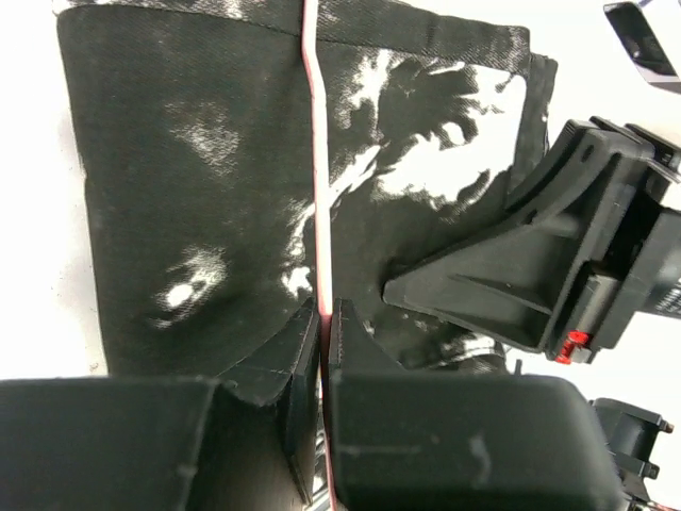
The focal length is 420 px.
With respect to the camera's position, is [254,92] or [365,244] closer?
[254,92]

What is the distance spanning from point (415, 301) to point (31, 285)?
6.60 inches

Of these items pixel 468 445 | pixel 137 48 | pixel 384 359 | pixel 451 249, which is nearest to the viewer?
pixel 468 445

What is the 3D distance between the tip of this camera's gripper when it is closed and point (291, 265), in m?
0.05

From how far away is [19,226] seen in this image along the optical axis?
14.7cm

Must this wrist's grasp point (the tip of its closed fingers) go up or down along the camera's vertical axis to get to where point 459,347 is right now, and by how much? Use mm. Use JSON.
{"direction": "down", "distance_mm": 42}

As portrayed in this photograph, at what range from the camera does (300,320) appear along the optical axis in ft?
0.38

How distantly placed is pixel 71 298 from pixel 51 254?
0.063 feet

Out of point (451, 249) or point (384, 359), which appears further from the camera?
point (451, 249)

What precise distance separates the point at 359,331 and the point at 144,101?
0.349 feet

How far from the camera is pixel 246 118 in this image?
0.16 metres

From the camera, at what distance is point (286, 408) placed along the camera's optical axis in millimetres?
78

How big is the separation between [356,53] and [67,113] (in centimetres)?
12.1

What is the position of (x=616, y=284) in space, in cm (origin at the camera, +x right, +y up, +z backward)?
(11.2, -1.0, -16.8)

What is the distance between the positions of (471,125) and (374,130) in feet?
0.26

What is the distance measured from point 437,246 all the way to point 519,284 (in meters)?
0.06

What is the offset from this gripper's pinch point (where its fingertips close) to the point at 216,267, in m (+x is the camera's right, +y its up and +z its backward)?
(-0.046, 0.014, -0.020)

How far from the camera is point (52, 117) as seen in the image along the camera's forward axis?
0.15 metres

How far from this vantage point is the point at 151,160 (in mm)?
145

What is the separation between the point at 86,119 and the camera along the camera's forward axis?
13.8 centimetres

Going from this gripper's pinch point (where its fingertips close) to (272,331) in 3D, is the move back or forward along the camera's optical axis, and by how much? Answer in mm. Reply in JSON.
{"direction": "forward", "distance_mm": 43}

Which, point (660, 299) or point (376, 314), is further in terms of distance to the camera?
point (376, 314)

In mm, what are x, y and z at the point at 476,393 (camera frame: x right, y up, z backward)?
(11, -11, -33)

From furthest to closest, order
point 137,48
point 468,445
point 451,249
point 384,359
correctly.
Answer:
point 451,249 → point 137,48 → point 384,359 → point 468,445

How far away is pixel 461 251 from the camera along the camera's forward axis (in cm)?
19.8

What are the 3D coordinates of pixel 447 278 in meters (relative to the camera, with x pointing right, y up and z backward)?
(0.052, -0.008, -0.207)

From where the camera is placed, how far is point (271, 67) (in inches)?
6.41
